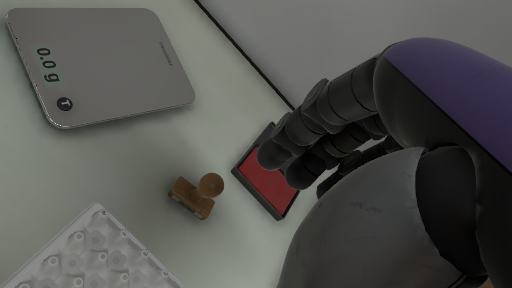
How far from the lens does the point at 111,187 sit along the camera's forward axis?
0.524m

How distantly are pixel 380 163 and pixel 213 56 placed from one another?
0.629 meters

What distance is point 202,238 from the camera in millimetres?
571

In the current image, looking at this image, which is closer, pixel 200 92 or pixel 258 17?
pixel 200 92

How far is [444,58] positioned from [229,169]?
507 mm

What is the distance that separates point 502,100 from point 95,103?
0.500 meters

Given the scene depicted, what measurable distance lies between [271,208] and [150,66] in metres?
0.276

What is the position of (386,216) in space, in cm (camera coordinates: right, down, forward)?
(3.8, 2.1, 12.3)

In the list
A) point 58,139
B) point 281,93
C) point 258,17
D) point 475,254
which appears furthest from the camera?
point 281,93

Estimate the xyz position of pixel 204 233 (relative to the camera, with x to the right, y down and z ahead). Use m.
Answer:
(-0.069, 0.121, 0.576)

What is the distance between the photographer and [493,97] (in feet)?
0.411

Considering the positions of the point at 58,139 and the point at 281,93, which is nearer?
the point at 58,139

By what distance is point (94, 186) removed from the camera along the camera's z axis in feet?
1.680

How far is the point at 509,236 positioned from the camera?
0.097 m

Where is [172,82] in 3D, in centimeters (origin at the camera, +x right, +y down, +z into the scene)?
(-12.3, -9.1, 63.0)

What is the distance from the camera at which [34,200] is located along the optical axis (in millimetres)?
465

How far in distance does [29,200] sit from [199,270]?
21.8 centimetres

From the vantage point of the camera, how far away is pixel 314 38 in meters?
0.700

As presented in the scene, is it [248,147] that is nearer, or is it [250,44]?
[248,147]

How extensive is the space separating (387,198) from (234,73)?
0.643m

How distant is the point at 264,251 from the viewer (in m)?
0.624

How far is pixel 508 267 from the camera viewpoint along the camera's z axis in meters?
0.096

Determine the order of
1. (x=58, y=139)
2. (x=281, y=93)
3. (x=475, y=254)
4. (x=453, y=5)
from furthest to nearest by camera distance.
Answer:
(x=281, y=93)
(x=453, y=5)
(x=58, y=139)
(x=475, y=254)
